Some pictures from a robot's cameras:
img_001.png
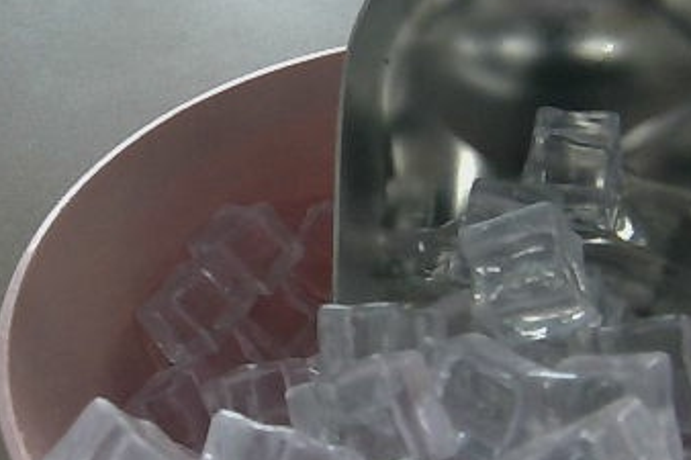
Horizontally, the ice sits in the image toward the right.
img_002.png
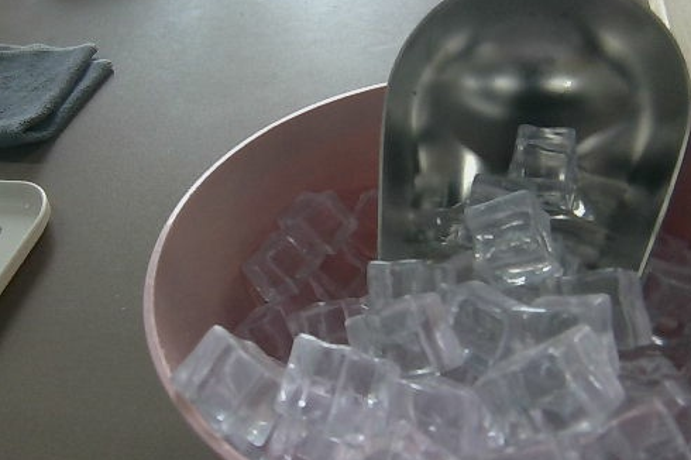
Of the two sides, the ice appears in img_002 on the right.
